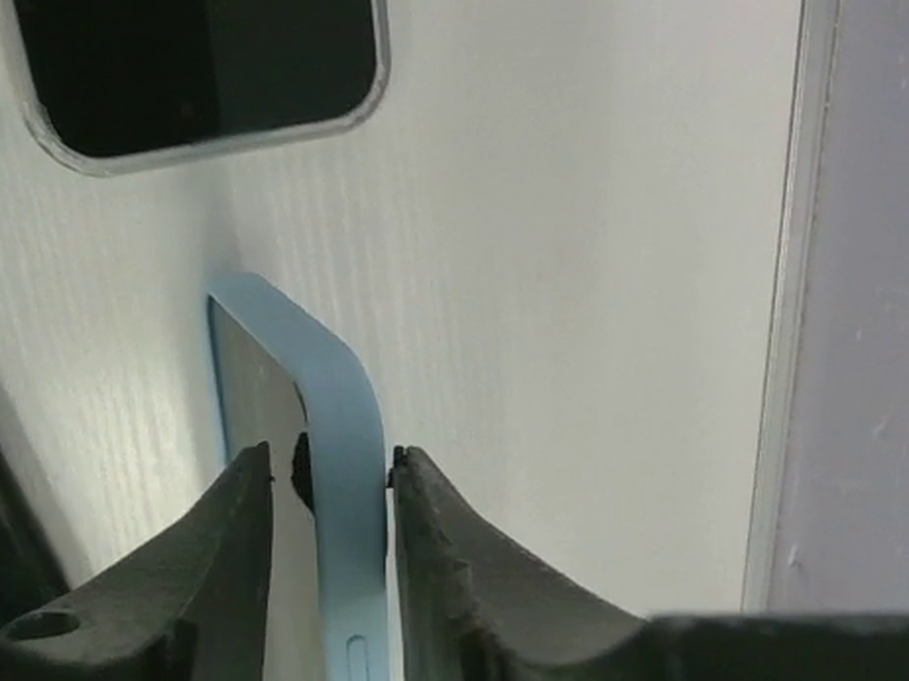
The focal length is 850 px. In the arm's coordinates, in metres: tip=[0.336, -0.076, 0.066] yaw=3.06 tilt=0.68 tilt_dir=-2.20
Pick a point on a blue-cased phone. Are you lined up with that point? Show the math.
Blue-cased phone: at (329, 376)
Spot straight below the gripper: (332, 464)
Offset right in the picture ≈ -0.004 m
Offset up in the picture ≈ 0.020 m
Picture right, in the arm's axes = (cos(yaw), sin(yaw)) = (cos(3.06), sin(3.06)) = (-0.997, 0.082)
Picture up, in the arm's axes = (-sin(yaw), cos(yaw)) = (-0.082, -0.997)
Move = offset right · picture right + offset up · picture up = -0.004 · (-0.997, 0.082) + 0.020 · (-0.082, -0.997) = (0.002, -0.020) m
Target = tip + move = (0.336, -0.076) + (0.002, -0.020) = (0.338, -0.096) m
Length of the move = √(0.002² + (-0.020)²) = 0.02010 m
Lined up (within 0.02 m)? 0.02010 ≥ 0.02, so no
